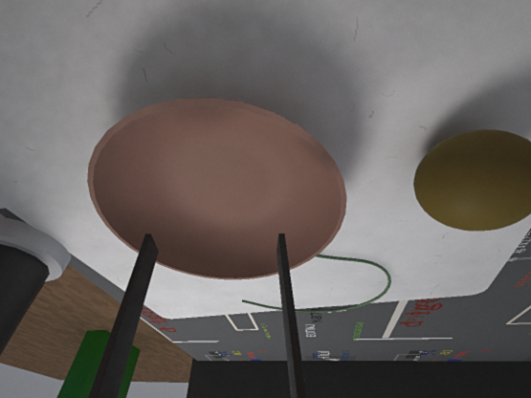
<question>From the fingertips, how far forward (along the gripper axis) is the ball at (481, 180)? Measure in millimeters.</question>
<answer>18 millimeters.</answer>
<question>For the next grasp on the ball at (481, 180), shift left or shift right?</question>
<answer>Right.</answer>
